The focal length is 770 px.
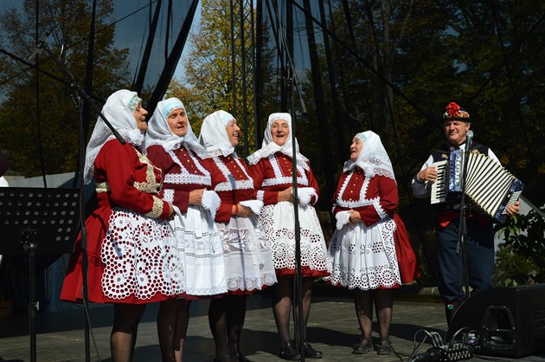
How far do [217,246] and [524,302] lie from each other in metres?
1.89

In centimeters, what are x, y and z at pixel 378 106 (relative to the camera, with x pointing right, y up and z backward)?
(132, 92, -953)

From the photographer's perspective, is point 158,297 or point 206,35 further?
point 206,35

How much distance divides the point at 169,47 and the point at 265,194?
8.39ft

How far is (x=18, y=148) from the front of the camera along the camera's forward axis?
6727 millimetres

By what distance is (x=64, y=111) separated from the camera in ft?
22.1

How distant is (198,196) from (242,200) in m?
0.69

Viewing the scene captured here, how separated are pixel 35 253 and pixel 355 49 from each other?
244 inches

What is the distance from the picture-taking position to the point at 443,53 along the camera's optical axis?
1088cm

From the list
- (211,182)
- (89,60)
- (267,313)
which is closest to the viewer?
(211,182)

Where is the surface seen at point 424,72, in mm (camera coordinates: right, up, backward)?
(2147, 1536, -10828)

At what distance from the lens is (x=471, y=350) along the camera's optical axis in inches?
187

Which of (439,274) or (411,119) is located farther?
(411,119)

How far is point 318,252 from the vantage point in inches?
213

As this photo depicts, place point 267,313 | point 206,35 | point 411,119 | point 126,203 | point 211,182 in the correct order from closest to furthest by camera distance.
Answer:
point 126,203 < point 211,182 < point 267,313 < point 411,119 < point 206,35

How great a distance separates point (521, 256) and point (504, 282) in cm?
50

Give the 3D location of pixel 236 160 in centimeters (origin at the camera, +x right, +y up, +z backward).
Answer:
(-24, 14, -511)

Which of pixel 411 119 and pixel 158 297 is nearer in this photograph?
pixel 158 297

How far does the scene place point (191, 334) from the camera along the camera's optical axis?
21.9 feet

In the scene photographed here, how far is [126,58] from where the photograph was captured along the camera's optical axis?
277 inches

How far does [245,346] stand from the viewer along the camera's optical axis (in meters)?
5.90

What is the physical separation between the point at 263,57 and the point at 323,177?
5.20ft

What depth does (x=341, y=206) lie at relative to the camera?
18.5 ft
